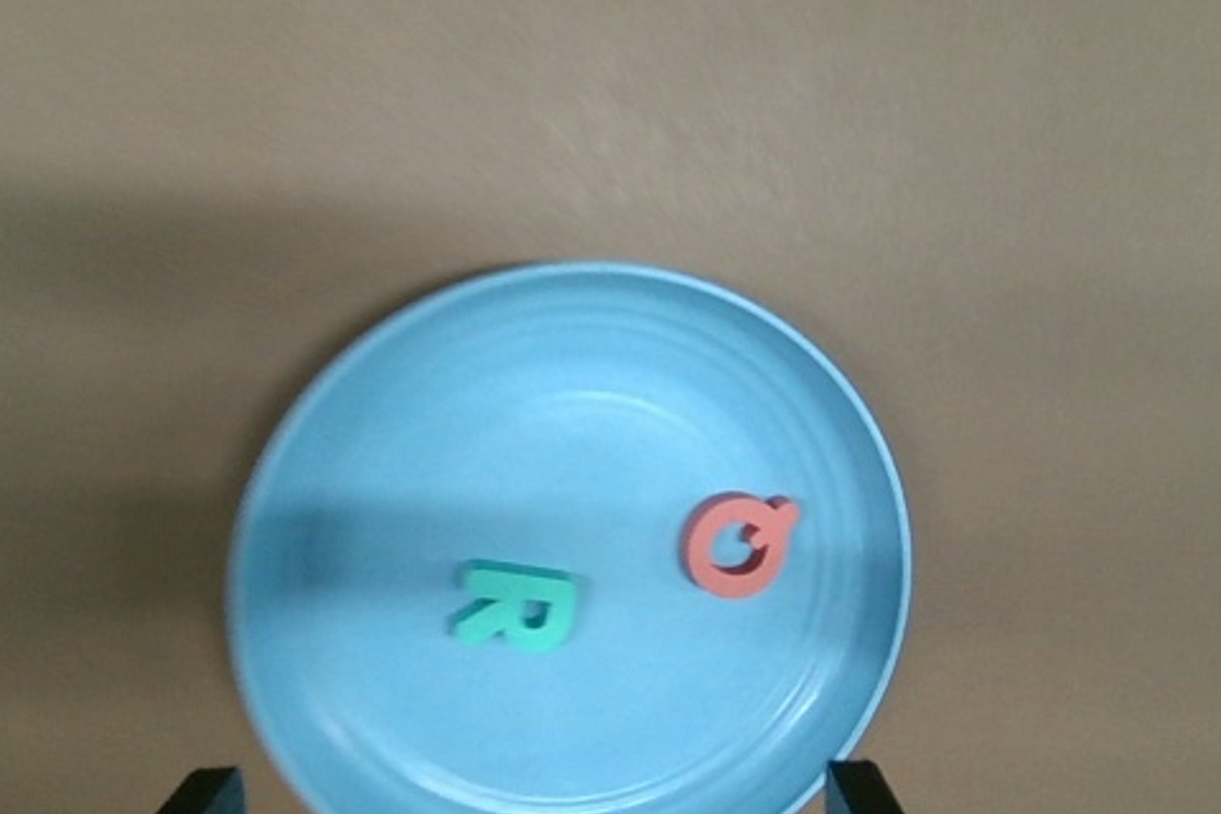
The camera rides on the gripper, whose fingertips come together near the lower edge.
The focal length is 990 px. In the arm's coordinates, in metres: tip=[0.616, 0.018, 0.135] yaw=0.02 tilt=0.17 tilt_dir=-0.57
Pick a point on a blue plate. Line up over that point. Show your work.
Blue plate: pixel (538, 415)
Going straight down, the gripper lands at: (499, 528)
Offset right in the image ≈ 0.012 m
Offset up in the image ≈ 0.034 m
Image right, in the arm's axes = (cos(yaw), sin(yaw)) = (cos(0.02), sin(0.02)) = (1.000, 0.020)
Image up, in the arm's axes = (-sin(yaw), cos(yaw)) = (-0.020, 1.000)
Move = offset right * image right + offset up * image up = 0.012 * (1.000, 0.020) + 0.034 * (-0.020, 1.000) = (0.011, 0.034) m
New position = tip + move = (0.616, 0.018) + (0.011, 0.034) = (0.627, 0.052) m
Distance to move = sqrt(0.011^2 + 0.034^2) = 0.036 m
Already lined up (within 0.02 m)? 0.036 >= 0.02, so no
